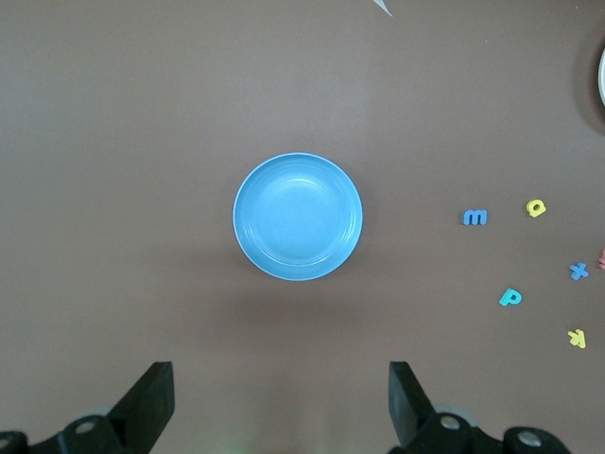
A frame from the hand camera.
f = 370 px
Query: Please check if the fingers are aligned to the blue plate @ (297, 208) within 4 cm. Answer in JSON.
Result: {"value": false}
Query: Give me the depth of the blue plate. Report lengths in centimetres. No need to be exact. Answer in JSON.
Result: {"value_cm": 57}
